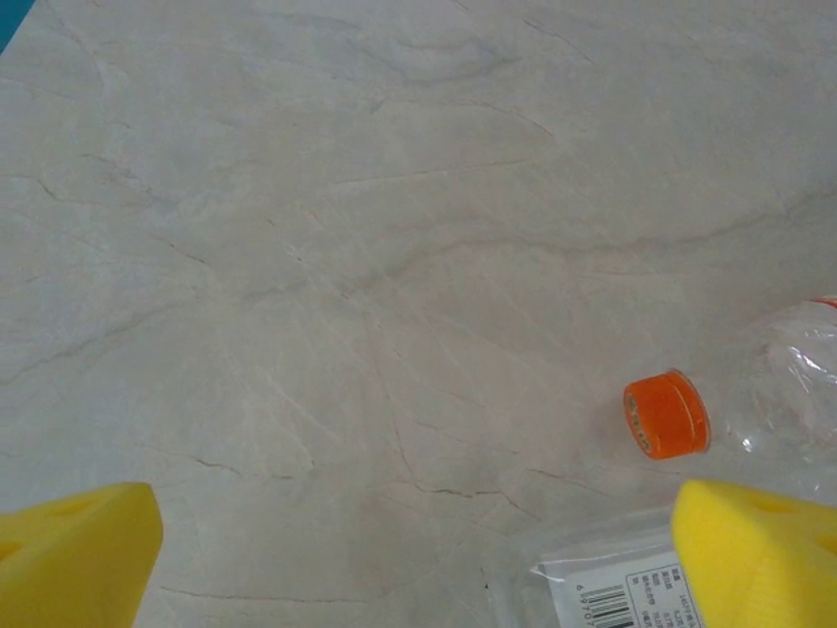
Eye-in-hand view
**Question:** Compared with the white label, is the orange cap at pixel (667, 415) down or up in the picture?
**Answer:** Up.

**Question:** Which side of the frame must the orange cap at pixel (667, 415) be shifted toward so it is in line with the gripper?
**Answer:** Left.

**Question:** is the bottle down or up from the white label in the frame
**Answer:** Up.

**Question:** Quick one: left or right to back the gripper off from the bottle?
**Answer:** Left.

